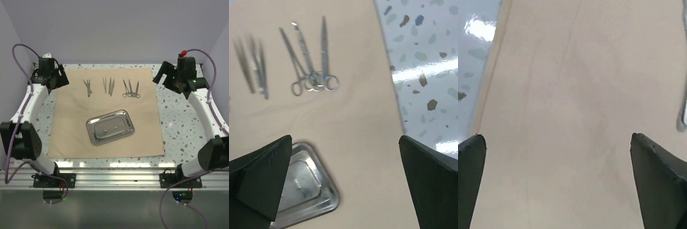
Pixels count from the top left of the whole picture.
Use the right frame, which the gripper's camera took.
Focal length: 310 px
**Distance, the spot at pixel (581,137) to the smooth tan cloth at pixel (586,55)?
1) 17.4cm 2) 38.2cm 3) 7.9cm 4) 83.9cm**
3

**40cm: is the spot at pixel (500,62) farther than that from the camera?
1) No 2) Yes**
1

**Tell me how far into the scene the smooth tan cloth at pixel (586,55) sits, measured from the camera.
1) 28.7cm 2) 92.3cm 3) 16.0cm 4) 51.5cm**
1

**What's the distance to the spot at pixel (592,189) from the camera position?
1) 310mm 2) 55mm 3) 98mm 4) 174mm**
1

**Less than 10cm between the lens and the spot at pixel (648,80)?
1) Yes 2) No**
2

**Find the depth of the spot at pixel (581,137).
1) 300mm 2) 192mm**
1

